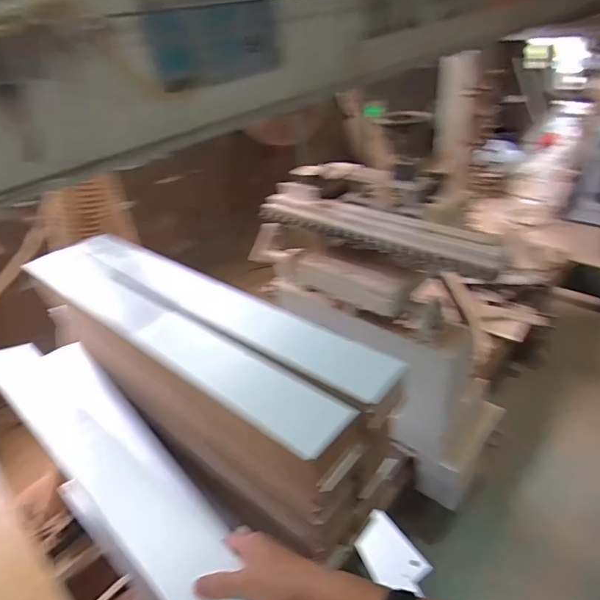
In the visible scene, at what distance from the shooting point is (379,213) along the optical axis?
1.10 m

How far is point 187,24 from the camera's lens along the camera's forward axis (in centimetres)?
54.6

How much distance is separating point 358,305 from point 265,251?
0.43 m

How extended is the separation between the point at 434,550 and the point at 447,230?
3.381 feet

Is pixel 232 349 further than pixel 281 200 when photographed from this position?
No

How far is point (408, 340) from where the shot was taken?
3.544 ft

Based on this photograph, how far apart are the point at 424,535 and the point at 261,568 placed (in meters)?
1.15

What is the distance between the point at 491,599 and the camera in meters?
1.27

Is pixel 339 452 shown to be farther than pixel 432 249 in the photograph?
No

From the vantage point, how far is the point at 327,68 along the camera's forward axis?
756 millimetres

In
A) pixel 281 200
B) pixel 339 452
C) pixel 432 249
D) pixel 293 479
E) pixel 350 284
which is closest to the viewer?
pixel 339 452

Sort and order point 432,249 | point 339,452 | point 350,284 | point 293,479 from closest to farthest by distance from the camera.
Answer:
point 339,452 < point 293,479 < point 432,249 < point 350,284

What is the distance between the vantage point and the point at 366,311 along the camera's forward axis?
110.9 centimetres

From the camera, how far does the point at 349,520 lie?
61.9cm

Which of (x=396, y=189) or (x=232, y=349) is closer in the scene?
(x=232, y=349)

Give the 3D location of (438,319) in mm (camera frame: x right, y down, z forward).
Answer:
(332, 48, 1033)

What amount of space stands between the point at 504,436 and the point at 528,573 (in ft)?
1.30

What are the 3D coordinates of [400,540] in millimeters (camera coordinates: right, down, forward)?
(258, 617, 1101)

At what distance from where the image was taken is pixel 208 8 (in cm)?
55.2

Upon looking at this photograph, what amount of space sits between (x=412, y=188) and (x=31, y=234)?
0.87 metres

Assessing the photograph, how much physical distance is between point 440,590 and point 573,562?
390 mm

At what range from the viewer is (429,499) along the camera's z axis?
1351 mm

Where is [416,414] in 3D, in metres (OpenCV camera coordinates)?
(0.335, 0.329, 1.235)
